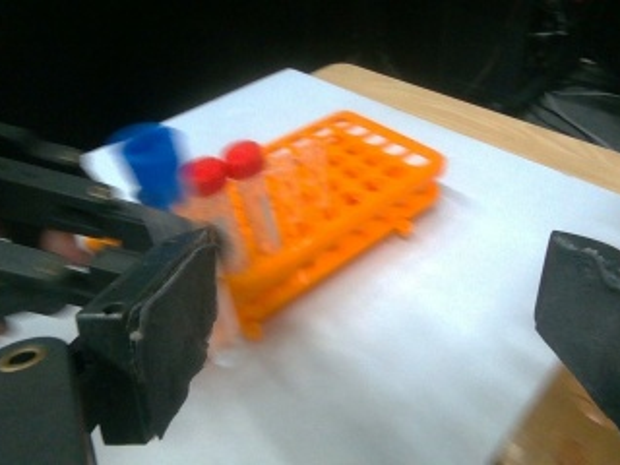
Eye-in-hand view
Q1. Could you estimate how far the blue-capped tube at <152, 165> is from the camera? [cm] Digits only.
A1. 18.7

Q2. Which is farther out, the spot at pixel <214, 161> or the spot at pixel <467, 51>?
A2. spot at pixel <467, 51>

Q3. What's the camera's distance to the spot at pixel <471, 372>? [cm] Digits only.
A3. 23.7

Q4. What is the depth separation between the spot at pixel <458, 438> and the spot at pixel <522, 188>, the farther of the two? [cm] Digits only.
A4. 13.8

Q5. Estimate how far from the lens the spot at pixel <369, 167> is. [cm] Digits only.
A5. 31.6

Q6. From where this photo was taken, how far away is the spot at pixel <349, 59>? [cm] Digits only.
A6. 156.6

